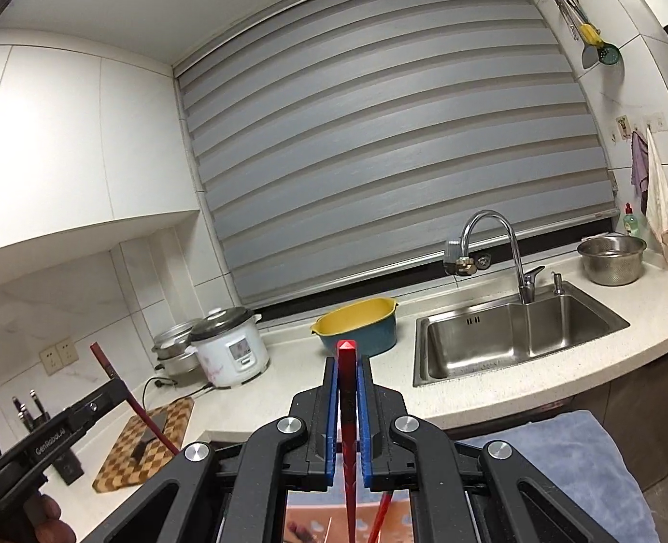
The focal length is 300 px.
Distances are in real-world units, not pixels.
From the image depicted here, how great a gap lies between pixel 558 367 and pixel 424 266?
676 mm

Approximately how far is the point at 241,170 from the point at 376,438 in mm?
1254

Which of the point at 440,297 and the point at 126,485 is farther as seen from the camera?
the point at 440,297

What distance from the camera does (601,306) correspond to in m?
0.578

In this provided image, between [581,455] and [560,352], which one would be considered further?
[560,352]

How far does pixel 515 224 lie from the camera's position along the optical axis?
0.931 meters

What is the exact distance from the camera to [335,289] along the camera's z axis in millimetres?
1199

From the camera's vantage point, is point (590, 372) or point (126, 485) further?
point (126, 485)

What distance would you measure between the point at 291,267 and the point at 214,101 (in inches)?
33.40

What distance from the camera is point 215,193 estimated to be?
1217 millimetres

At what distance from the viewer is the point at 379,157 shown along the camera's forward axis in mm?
1013

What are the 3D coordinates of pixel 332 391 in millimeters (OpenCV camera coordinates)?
(-1, 40, 95)

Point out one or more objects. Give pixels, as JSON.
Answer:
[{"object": "blue towel", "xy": [584, 456]}]

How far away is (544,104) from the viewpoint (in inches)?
31.00

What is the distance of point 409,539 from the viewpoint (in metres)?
0.241

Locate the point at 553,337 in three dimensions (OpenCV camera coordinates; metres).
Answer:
(0.741, 0.212, 0.795)

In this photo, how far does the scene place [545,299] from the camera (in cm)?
79.9

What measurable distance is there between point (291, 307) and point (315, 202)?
1.495ft
